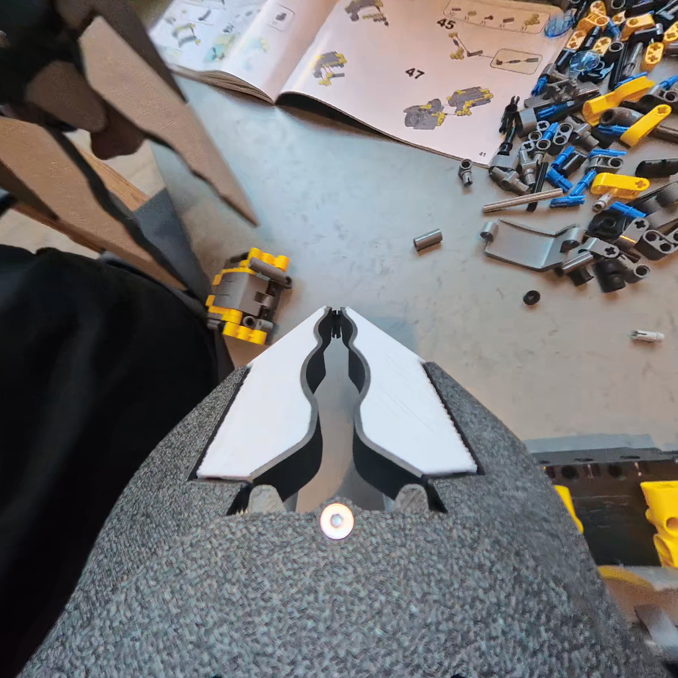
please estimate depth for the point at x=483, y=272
17.0 cm
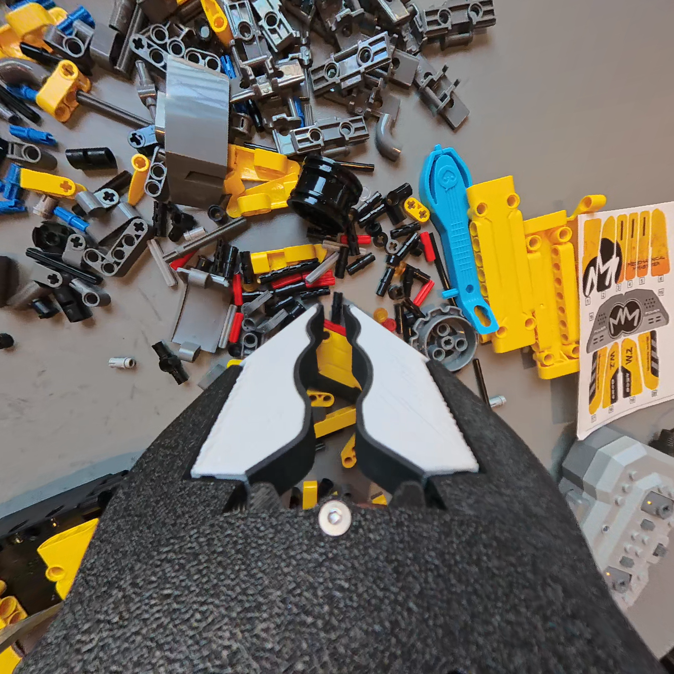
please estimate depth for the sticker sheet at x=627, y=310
17.3 cm
